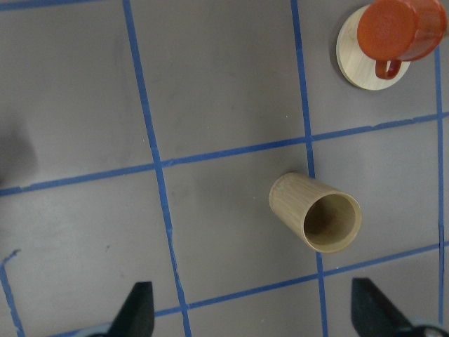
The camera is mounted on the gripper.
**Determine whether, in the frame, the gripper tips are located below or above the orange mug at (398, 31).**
below

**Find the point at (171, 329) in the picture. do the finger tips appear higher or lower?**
higher

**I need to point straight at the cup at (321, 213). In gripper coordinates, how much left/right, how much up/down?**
131 mm right, 47 mm down

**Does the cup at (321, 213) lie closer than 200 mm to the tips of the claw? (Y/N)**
N

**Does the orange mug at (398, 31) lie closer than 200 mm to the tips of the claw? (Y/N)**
N

